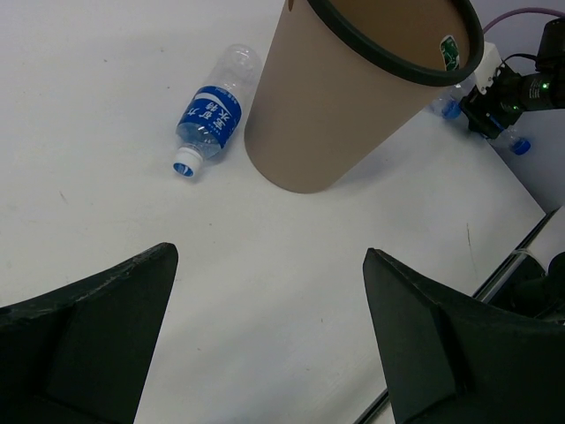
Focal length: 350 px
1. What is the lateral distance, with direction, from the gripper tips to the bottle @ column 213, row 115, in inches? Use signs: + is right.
-3.1
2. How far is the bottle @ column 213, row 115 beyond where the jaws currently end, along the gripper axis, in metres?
0.272
